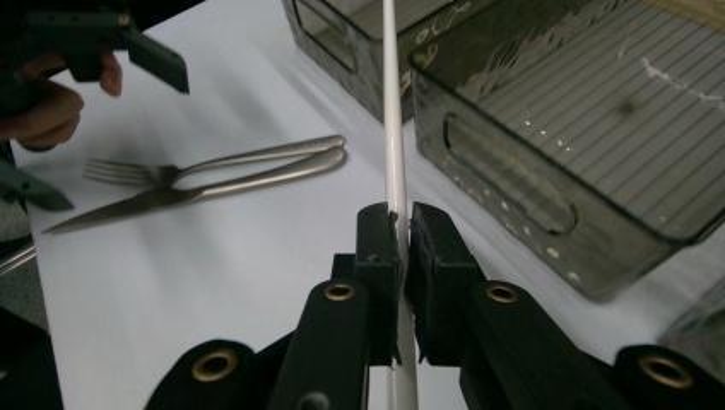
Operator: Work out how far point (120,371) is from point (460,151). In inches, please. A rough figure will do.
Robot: That's roughly 9 in.
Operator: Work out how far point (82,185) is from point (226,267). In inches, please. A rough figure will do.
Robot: That's roughly 6 in.
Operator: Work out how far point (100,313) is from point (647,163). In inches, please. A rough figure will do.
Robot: That's roughly 14 in.
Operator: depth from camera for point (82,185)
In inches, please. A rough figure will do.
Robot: 12 in, roughly.
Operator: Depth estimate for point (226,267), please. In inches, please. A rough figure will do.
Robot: Approximately 10 in.
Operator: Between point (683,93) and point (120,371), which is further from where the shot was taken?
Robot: That's point (683,93).
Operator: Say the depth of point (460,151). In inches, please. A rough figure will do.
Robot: Roughly 8 in.
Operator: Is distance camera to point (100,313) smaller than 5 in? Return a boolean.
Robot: false
